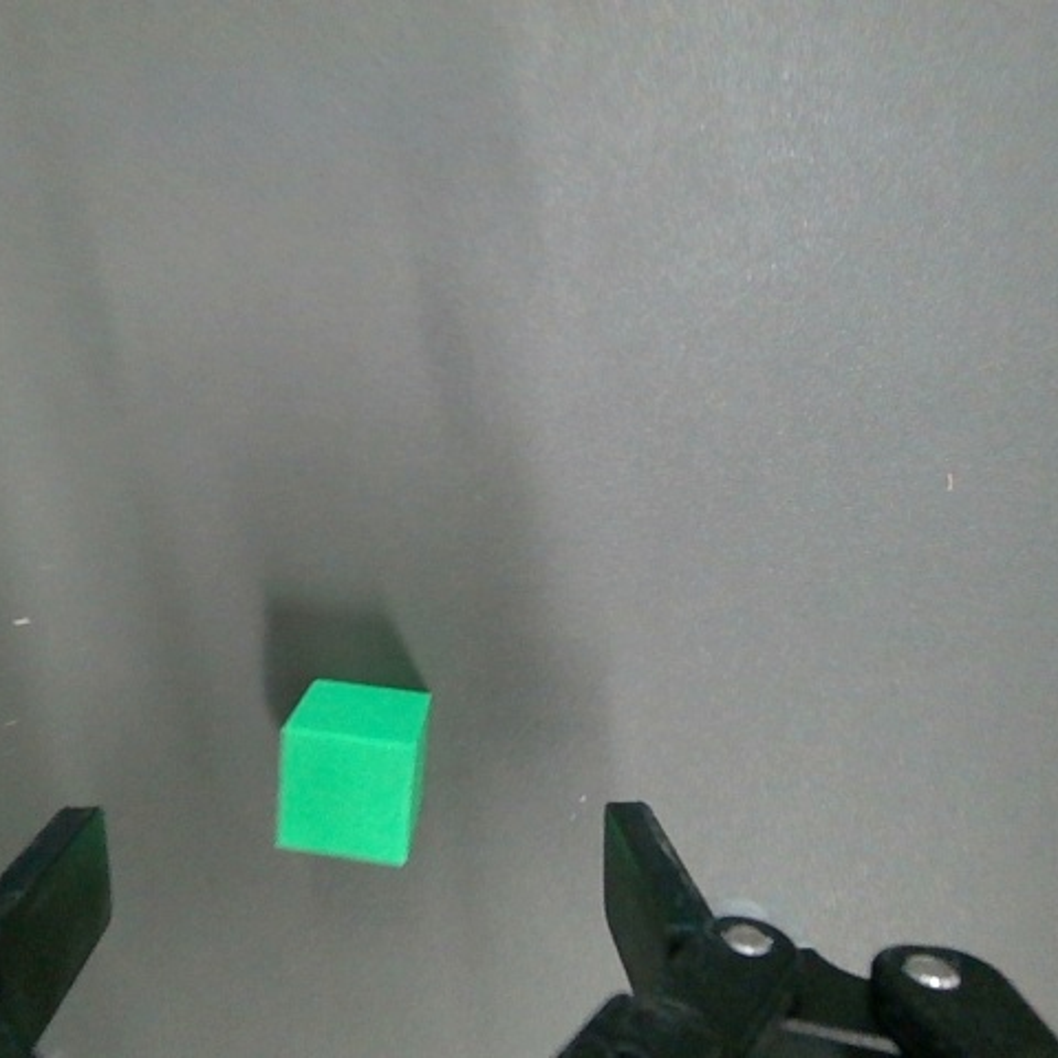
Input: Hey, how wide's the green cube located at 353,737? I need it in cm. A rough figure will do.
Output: 4 centimeters
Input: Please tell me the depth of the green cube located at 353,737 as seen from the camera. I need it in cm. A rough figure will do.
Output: 22 centimeters
